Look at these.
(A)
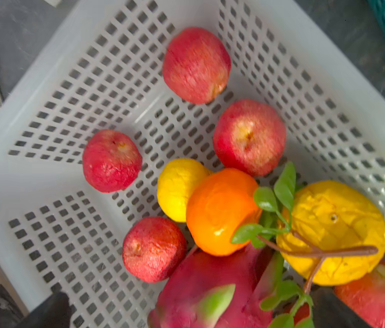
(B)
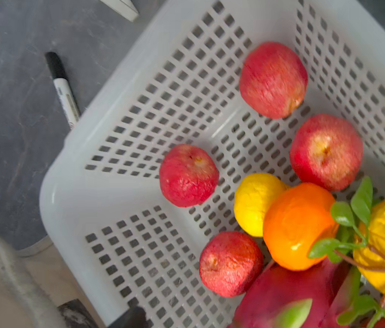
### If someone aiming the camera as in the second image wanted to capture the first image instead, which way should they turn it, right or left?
Right

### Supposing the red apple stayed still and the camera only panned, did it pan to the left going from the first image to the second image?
Yes

